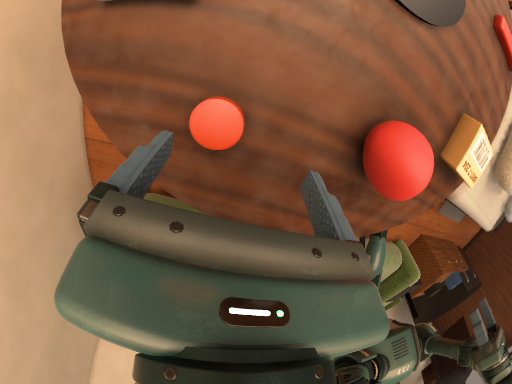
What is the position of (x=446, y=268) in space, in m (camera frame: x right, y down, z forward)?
(2.194, 0.881, 1.351)

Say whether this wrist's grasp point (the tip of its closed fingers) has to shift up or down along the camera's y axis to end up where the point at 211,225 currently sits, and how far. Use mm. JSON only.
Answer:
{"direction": "down", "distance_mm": 35}

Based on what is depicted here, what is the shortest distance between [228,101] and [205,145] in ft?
0.185

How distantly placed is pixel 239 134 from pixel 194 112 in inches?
2.15

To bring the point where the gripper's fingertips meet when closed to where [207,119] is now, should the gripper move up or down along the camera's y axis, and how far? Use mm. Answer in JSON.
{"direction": "up", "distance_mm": 52}

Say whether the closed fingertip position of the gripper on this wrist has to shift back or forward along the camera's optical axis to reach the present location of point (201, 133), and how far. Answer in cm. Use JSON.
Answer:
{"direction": "forward", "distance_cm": 5.0}

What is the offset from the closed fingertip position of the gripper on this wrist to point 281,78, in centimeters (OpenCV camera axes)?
(3.9, -9.7, 3.3)

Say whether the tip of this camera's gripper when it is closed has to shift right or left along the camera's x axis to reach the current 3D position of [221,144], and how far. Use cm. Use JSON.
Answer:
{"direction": "left", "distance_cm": 2.7}

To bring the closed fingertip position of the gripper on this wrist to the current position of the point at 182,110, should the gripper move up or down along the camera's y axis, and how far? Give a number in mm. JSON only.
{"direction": "up", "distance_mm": 71}

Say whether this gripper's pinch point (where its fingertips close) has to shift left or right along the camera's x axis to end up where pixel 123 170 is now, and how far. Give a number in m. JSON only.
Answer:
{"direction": "left", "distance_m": 0.056}

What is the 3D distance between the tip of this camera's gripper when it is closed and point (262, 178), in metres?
0.118

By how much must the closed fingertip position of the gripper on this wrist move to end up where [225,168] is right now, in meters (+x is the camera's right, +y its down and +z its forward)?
(-0.029, -0.007, 0.105)

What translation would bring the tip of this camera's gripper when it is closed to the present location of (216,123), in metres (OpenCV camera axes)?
(-0.030, -0.048, 0.043)

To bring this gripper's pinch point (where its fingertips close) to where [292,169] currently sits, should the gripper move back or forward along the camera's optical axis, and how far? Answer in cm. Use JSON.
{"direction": "forward", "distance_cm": 10.8}

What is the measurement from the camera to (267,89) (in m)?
0.191

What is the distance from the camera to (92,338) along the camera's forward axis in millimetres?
1052

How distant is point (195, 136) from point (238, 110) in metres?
0.056

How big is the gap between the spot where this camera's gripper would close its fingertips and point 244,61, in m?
0.113

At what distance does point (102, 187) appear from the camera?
0.067 meters

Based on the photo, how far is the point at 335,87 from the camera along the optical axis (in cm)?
18.7
